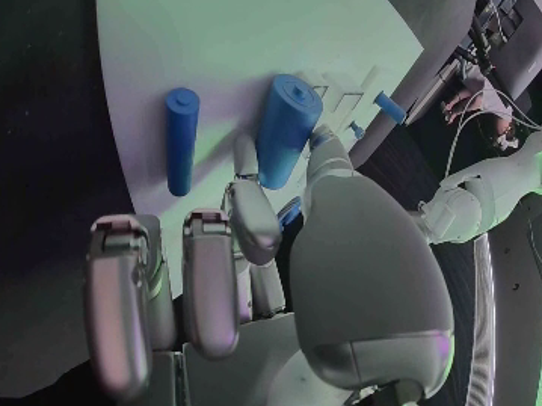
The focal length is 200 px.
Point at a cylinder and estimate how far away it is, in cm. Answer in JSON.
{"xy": [292, 112], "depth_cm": 10.3}
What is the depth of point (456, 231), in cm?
28.7
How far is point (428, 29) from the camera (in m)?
0.214
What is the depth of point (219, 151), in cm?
12.9
